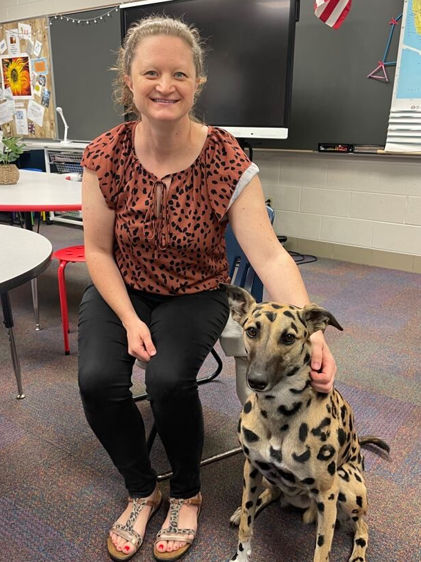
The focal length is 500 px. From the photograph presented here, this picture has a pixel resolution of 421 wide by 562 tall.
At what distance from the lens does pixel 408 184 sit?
361 cm

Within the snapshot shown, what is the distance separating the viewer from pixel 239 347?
146 cm

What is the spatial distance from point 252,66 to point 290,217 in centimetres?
123

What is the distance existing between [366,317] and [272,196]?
1658 mm

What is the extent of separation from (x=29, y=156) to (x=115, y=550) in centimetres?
489

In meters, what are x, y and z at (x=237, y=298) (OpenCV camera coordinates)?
(0.06, 0.04, 1.08)

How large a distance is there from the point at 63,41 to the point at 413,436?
497 cm

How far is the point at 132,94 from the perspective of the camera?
138cm

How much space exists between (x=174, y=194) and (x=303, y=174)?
288 cm

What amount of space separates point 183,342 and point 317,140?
300cm

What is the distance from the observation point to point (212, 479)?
1.60 metres

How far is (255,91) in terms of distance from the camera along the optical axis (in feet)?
12.1

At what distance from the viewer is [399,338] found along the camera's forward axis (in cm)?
267

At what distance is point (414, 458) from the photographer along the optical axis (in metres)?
1.72

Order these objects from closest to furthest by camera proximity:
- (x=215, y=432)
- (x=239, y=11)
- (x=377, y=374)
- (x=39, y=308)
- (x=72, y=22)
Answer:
(x=215, y=432)
(x=377, y=374)
(x=39, y=308)
(x=239, y=11)
(x=72, y=22)

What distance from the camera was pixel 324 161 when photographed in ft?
12.9

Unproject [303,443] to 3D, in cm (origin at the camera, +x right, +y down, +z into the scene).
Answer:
(19, 34, 104)

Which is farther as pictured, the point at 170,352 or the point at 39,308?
the point at 39,308

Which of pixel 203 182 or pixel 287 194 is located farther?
pixel 287 194

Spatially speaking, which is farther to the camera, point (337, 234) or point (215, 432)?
point (337, 234)

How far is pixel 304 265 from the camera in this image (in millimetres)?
3967

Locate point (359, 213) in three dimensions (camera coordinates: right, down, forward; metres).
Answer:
(1.15, -0.52, 3.88)

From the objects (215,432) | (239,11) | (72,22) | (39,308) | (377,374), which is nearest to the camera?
(215,432)
